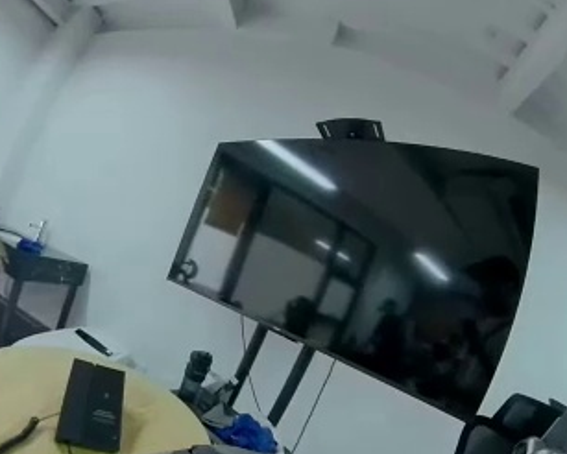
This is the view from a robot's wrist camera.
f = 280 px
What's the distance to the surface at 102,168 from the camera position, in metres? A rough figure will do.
roughly 1.5 metres

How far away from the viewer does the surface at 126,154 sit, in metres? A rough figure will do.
roughly 1.5 metres

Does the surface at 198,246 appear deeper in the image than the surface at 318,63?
no

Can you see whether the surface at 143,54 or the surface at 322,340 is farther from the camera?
the surface at 143,54

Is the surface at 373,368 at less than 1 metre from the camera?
yes

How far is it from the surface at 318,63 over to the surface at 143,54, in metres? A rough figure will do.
roughly 1.1 metres

